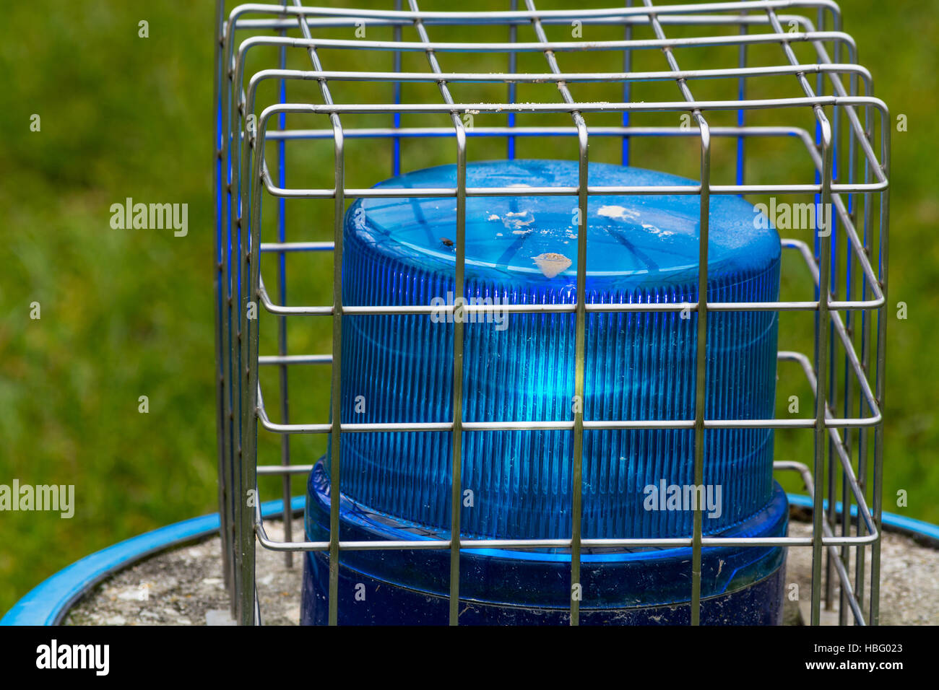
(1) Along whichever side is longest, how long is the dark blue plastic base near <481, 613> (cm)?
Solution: approx. 16 cm
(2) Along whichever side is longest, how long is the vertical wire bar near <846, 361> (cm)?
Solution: approx. 22 cm
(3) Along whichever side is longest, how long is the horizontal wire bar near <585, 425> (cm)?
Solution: approx. 19 cm
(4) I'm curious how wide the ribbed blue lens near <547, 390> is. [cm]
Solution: approx. 17 cm
